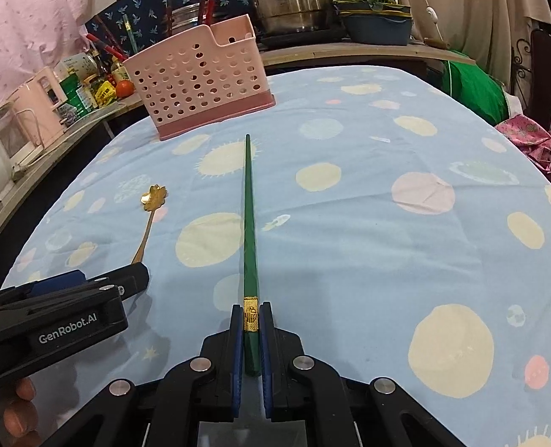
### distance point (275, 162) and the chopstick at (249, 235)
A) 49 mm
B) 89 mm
B)

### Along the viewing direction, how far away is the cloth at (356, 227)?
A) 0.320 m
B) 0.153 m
B)

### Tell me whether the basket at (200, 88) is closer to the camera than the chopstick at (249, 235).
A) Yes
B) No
B)

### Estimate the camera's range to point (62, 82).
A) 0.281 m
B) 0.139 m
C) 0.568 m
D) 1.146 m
C)

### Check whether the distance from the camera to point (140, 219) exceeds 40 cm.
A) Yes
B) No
B)

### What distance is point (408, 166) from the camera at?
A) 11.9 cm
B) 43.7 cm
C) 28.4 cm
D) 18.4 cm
D)

